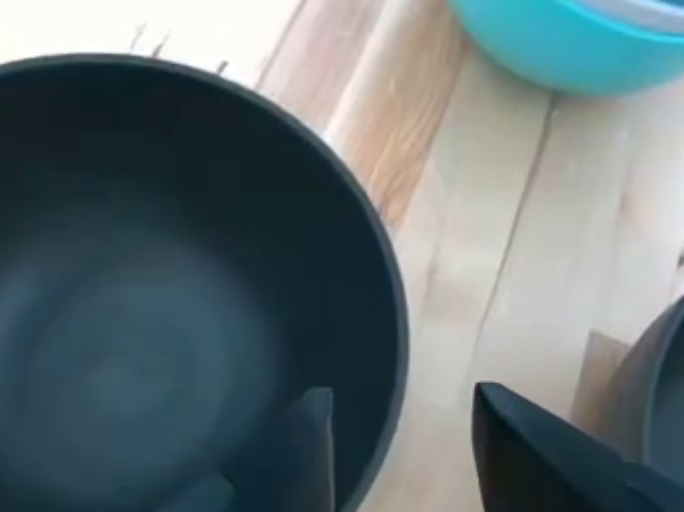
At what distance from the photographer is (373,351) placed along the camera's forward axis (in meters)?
0.17

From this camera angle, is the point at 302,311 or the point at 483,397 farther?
the point at 302,311

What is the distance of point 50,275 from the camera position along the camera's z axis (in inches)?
8.27

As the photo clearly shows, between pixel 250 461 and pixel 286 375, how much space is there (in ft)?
0.43

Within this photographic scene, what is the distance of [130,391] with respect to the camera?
0.675 feet

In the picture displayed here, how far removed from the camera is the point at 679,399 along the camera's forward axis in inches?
9.07

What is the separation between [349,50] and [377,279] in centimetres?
15.1

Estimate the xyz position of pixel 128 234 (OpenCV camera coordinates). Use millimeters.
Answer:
(-72, -7, 218)

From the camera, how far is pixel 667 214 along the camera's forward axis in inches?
11.41

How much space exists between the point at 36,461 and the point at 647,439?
0.569 ft

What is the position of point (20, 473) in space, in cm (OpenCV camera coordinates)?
(-9.4, 6.4, 18.4)

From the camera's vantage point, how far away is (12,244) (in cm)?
20.1

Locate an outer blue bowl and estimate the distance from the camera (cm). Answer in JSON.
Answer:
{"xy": [573, 56], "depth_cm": 24.4}

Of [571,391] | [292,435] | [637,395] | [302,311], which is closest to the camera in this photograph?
[292,435]

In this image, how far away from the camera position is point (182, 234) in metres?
0.22

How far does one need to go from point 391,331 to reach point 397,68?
16.1cm

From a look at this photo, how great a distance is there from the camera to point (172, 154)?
0.20 m
